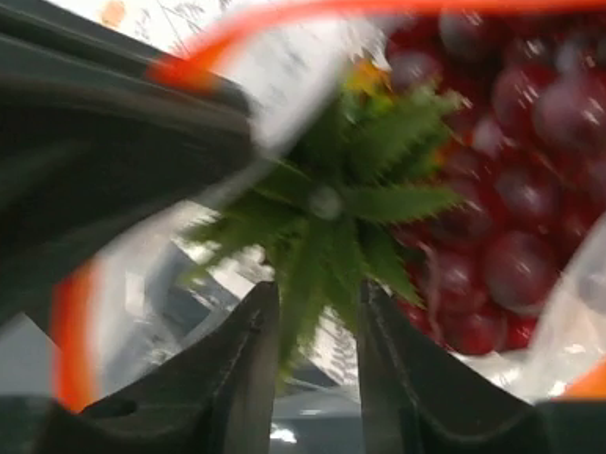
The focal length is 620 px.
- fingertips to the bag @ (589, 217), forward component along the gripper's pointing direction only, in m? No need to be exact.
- 0.02 metres
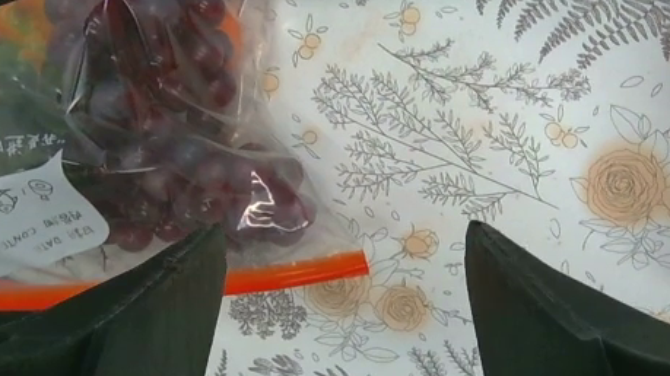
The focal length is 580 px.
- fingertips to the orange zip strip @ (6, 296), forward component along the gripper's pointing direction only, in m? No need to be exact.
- 0.06 metres
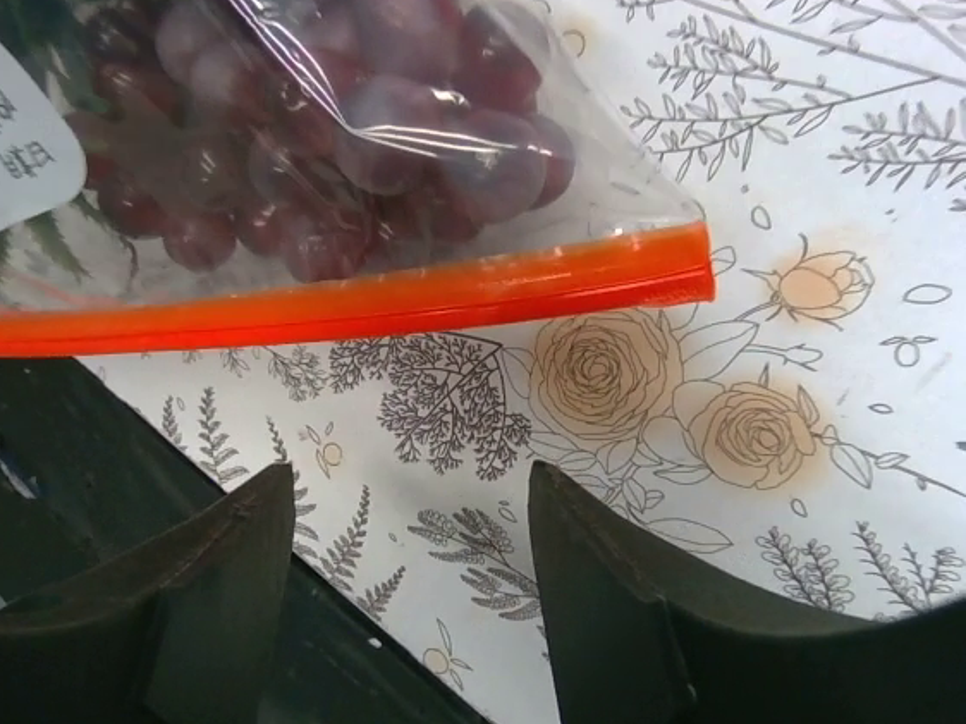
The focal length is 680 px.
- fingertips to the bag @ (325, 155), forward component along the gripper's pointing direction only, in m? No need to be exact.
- 0.04 metres
